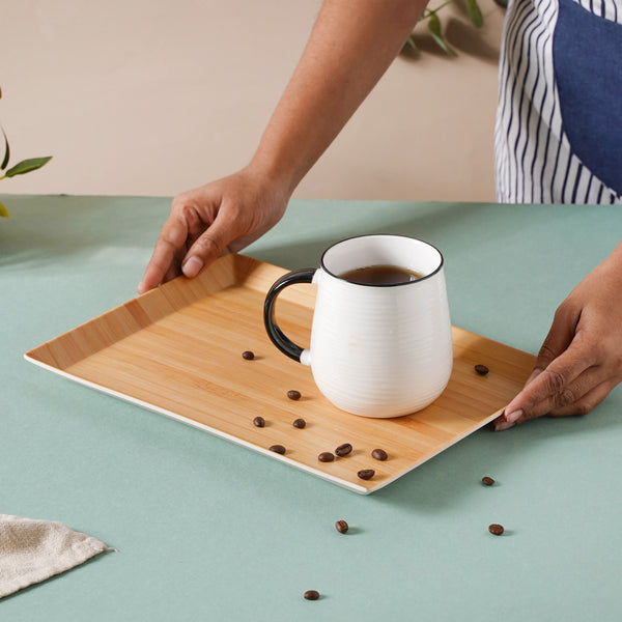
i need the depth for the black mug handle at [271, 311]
It's roughly 87.5 cm from the lens.
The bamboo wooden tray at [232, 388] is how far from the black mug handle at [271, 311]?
6.3 cm or so.
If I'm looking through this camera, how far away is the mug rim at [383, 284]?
Close to 83.0 cm.
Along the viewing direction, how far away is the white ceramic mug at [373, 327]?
I'd say 81.3 cm.
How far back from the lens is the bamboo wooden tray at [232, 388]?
89.8 cm.
